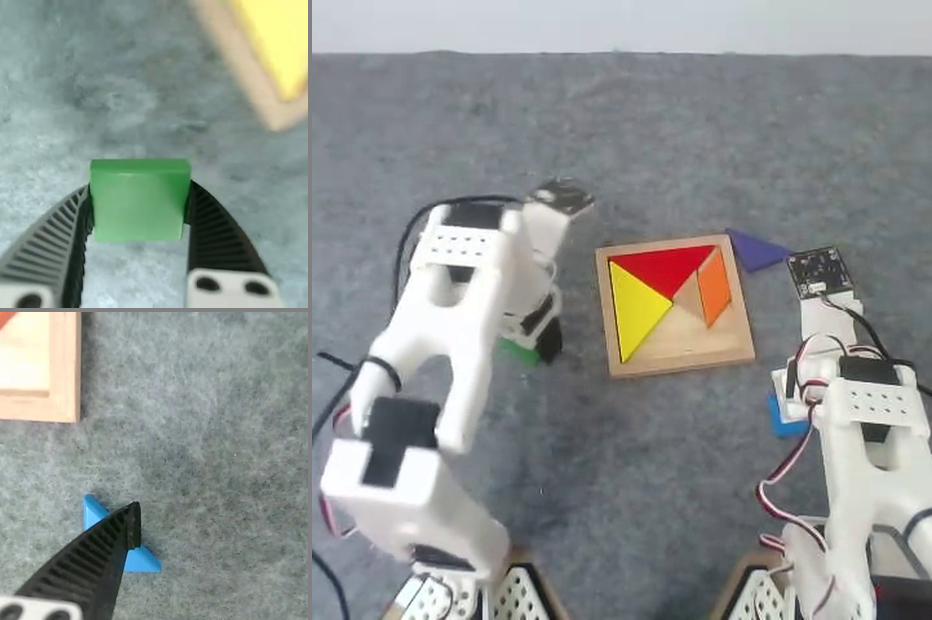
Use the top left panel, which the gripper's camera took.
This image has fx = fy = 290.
Looking at this photo, is the green square at pixel (x=139, y=222) or the point at (x=37, y=250) farther from where the picture was taken?
green square at pixel (x=139, y=222)
What's the camera's distance to the point at (x=213, y=61) (centimetres)? No need to be exact. Leave out the unit.
12
distance camera the point at (x=68, y=280)
(Unit: centimetres) No need to be exact. Leave out the unit.
8
Say the depth of the point at (x=108, y=276). (Unit: centimetres) No need to be exact. Leave out the unit.
19
Estimate depth: the point at (x=33, y=208). (Unit: centimetres) No need to be exact. Leave out the unit.
15
